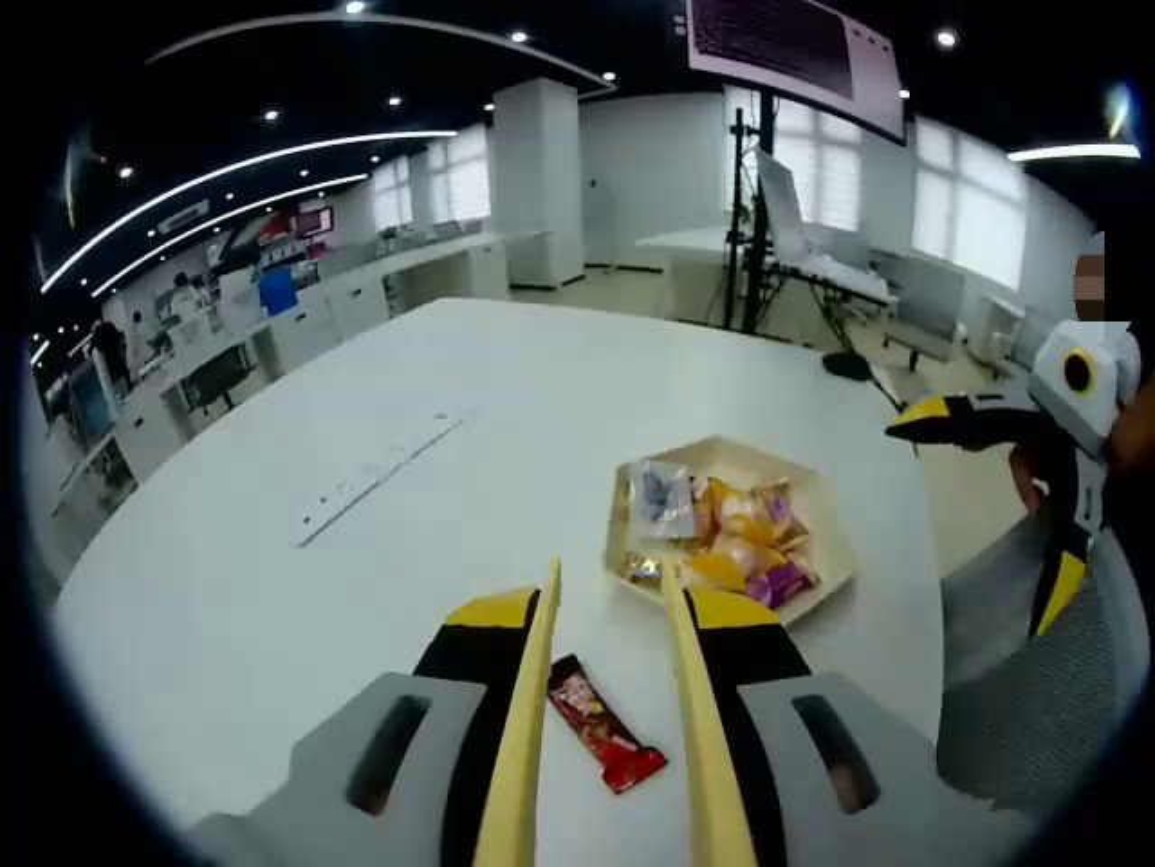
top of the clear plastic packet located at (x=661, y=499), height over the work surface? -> 3.2 centimeters
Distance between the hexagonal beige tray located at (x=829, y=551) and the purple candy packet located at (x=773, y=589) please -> 7.3 centimeters
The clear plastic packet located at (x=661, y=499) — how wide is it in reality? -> 5.3 centimeters
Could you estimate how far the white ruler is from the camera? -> 33.2 centimeters
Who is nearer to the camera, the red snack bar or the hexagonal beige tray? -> the red snack bar
